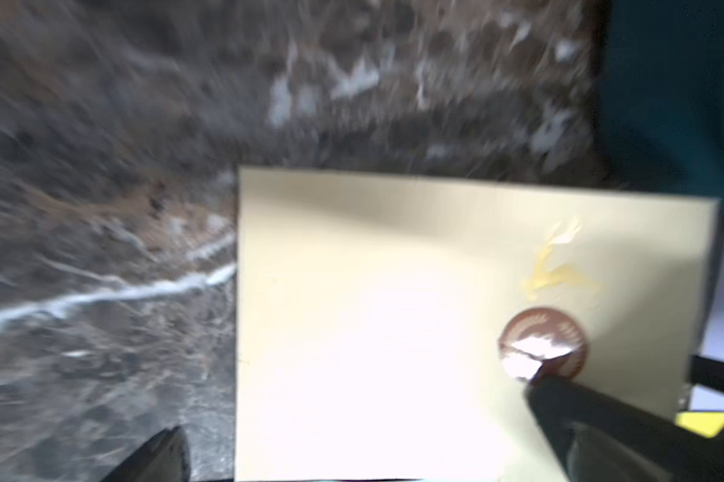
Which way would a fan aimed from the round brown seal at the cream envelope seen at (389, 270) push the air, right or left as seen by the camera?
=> left
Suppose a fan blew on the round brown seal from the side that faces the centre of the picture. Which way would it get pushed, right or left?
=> right
